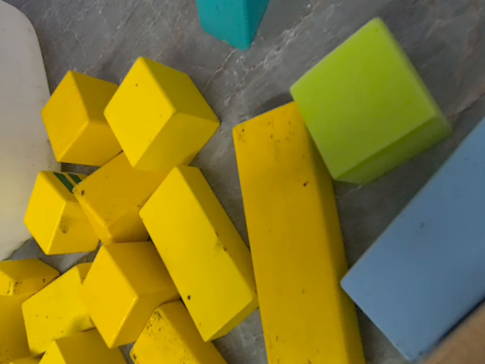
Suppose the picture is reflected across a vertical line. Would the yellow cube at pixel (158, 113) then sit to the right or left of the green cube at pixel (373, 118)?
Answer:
right
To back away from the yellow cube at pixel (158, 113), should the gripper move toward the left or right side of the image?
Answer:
right
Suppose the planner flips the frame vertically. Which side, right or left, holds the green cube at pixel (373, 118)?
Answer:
right
